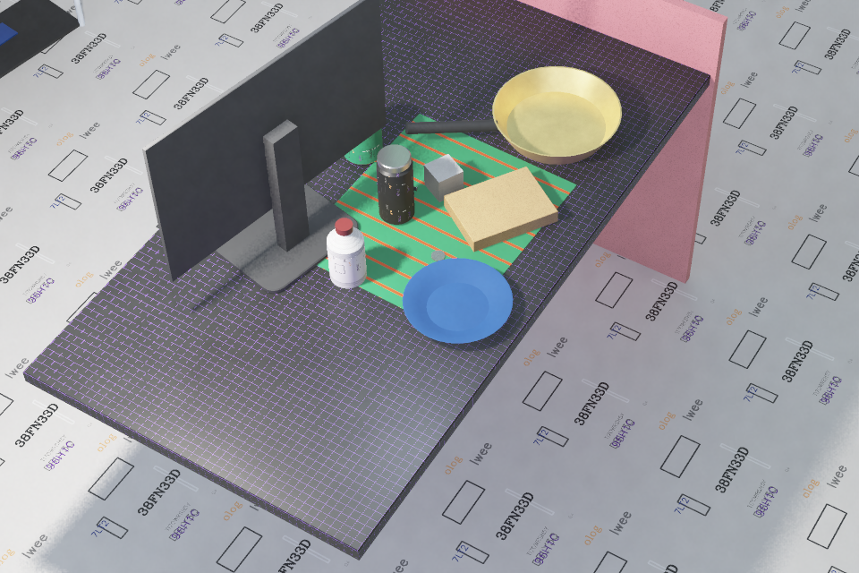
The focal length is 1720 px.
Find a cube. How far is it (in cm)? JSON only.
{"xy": [443, 176], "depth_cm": 307.9}
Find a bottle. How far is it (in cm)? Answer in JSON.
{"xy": [346, 254], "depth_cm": 291.6}
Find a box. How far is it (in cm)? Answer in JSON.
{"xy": [500, 209], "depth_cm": 306.0}
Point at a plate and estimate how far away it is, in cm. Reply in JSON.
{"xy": [457, 300], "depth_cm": 295.7}
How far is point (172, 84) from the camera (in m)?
4.22
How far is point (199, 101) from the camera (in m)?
4.18
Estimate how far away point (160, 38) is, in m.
4.33
